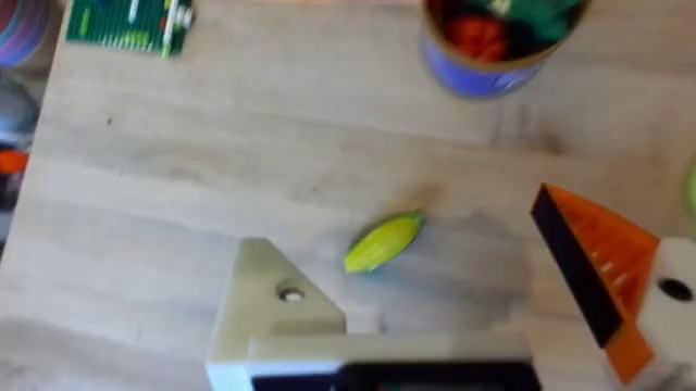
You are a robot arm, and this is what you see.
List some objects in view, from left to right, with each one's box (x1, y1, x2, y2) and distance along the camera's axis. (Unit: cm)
purple round container: [0, 0, 49, 66], 57.1 cm
green circuit board: [66, 0, 192, 58], 51.3 cm
yellow toy vegetable: [345, 211, 425, 273], 40.2 cm
purple round container: [422, 0, 562, 99], 38.6 cm
orange object: [447, 16, 507, 62], 38.2 cm

